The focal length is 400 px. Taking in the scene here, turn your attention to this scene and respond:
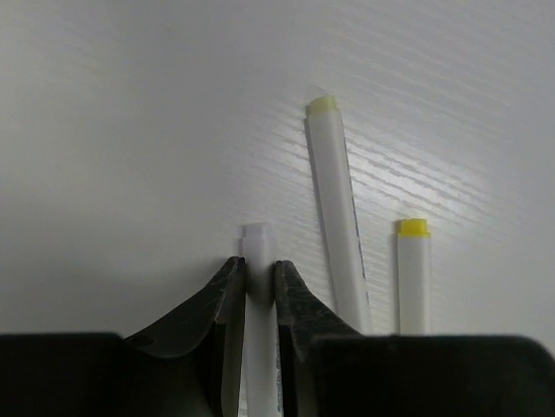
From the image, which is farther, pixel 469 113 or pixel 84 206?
pixel 469 113

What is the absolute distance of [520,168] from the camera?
0.174 m

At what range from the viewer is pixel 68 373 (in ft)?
0.104

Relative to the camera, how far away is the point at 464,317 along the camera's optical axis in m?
0.169

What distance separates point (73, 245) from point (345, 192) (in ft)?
0.347

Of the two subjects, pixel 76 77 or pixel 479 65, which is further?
pixel 479 65

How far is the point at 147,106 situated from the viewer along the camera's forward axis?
15.1 centimetres

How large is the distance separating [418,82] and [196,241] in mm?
113

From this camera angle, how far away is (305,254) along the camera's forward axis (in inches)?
6.25

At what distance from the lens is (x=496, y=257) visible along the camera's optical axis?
0.563 ft

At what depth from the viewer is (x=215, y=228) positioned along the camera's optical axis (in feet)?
0.504

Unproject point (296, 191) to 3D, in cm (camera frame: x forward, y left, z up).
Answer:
(15.8, -0.7, 0.7)

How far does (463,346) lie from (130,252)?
0.447 feet

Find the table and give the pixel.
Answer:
(101, 127)

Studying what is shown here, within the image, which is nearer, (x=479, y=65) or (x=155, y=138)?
(x=155, y=138)

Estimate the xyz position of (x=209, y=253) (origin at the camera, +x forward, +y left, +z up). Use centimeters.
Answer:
(15.3, 2.6, -1.7)

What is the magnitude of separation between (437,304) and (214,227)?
0.327 feet

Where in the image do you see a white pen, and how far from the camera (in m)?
[256, 240], 0.154 m

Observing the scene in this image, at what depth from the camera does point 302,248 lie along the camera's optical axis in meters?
0.158
